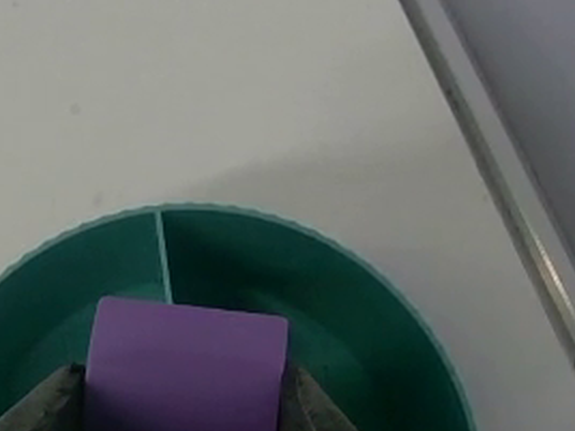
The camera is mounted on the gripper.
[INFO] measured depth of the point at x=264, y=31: 36.1 centimetres
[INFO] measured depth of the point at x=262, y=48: 35.8 centimetres
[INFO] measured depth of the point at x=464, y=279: 33.3 centimetres
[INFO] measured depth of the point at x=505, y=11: 36.7 centimetres
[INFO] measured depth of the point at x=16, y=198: 32.3 centimetres
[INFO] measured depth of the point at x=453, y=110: 36.6 centimetres
